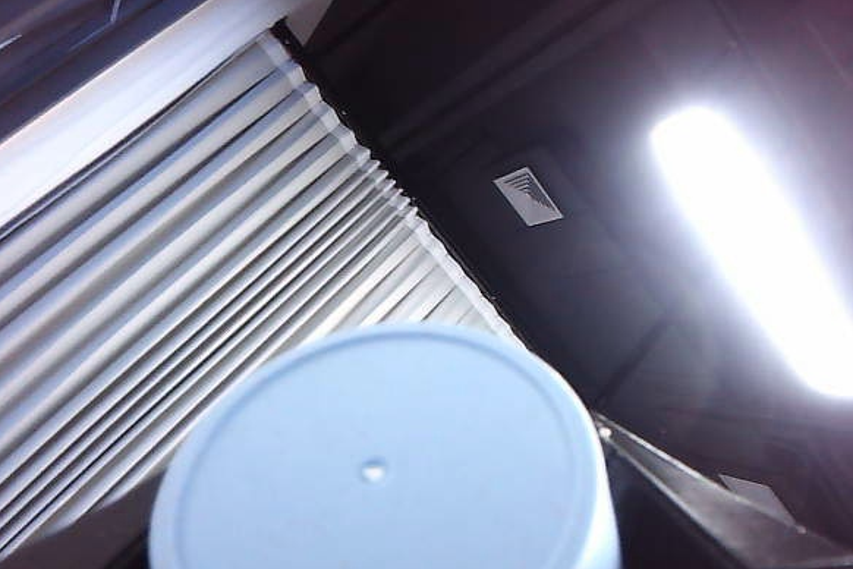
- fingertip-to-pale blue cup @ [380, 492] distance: 4.8 centimeters
